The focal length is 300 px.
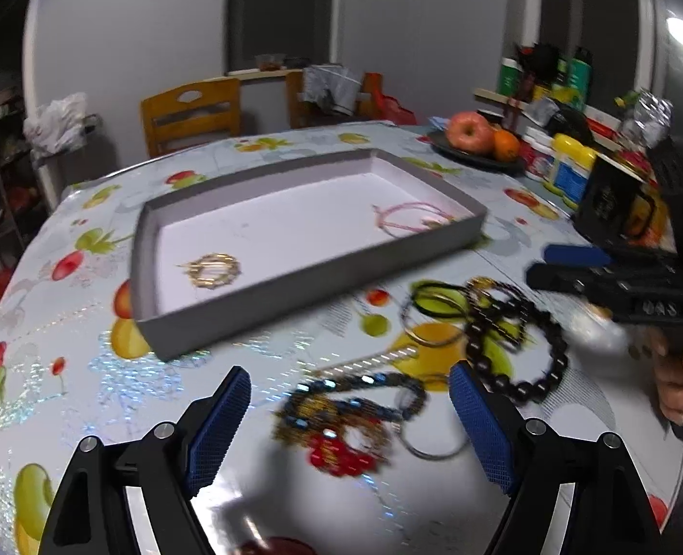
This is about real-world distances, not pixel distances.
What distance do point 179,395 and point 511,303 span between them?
22.7 centimetres

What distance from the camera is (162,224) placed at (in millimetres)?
279

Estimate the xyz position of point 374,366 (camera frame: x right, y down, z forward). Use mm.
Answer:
(19, 51, 165)

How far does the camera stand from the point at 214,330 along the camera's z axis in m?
0.166

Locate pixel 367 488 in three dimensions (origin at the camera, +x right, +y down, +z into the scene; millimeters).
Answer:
(11, 96, 111)

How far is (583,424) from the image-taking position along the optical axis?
0.401 ft

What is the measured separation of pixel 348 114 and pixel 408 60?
0.530m

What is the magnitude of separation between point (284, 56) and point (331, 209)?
1.208 metres

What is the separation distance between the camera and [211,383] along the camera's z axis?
0.497ft

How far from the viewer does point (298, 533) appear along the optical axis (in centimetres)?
9.3

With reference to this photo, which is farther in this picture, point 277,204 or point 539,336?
point 277,204

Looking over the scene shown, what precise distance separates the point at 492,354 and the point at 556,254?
10.6cm

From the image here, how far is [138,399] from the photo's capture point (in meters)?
0.137

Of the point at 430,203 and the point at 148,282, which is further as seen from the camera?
the point at 430,203

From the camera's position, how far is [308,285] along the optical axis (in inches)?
7.28

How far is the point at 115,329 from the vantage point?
0.175 meters

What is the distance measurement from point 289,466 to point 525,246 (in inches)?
11.76

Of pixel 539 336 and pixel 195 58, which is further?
pixel 195 58

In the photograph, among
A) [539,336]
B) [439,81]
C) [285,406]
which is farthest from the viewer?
[439,81]

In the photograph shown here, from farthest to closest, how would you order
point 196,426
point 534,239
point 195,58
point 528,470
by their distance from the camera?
point 195,58 → point 534,239 → point 196,426 → point 528,470

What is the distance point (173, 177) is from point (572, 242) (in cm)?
58.6

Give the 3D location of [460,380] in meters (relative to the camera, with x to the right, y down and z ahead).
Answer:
(0.046, 0.040, 0.104)

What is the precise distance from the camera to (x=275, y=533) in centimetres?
9.2
